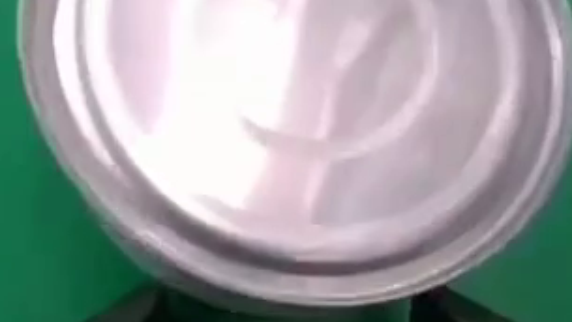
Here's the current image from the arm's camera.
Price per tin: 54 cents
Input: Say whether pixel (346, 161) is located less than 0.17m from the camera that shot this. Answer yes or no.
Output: yes
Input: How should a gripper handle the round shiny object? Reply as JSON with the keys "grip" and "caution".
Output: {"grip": "hold it by opposite sides of the rim", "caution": "squeeze gently so the thin metal does not dent or slip"}
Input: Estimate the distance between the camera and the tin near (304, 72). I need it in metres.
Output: 0.08m
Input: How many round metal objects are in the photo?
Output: There is one round metal object.
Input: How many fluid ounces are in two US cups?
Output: 16 fluid ounces
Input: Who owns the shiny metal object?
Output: I can't tell from the photo who owns it.
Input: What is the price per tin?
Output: 54 cents
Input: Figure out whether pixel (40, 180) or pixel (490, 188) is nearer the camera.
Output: pixel (490, 188)
